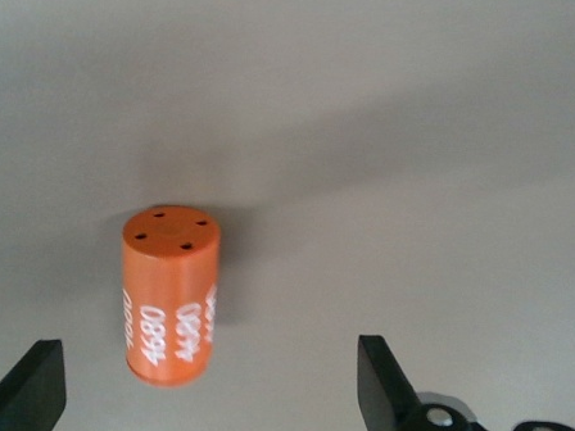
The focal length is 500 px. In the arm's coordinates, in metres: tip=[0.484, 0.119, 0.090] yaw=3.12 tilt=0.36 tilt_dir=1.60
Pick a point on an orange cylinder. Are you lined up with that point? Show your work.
Orange cylinder: at (168, 241)
Where the gripper would land: (219, 215)
Offset right in the image ≈ -0.022 m
Offset up in the image ≈ -0.003 m
Image right, in the arm's axes = (cos(yaw), sin(yaw)) = (cos(3.12), sin(3.12)) = (-1.000, 0.022)
Image up, in the arm's axes = (-sin(yaw), cos(yaw)) = (-0.022, -1.000)
Move = offset right · image right + offset up · image up = -0.022 · (-1.000, 0.022) + (-0.003) · (-0.022, -1.000) = (0.022, 0.003) m
New position = tip + move = (0.484, 0.119) + (0.022, 0.003) = (0.506, 0.122) m
Distance to move = √(0.022² + 0.003²) = 0.022 m
Lined up (within 0.02 m)? 0.022 ≥ 0.02, so no
